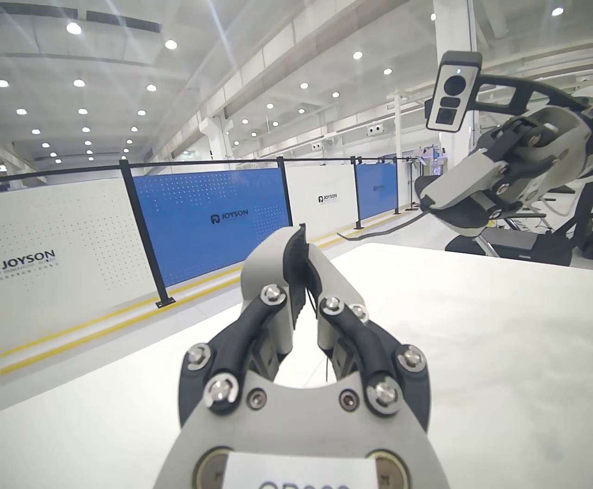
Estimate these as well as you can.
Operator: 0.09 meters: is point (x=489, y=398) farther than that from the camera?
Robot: Yep.
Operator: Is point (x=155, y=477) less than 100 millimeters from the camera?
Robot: Nope.
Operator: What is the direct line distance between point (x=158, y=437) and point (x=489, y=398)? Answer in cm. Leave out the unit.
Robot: 34.9
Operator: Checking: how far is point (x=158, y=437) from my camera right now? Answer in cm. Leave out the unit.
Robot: 21.9
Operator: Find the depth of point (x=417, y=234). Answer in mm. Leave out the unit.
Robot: 2993
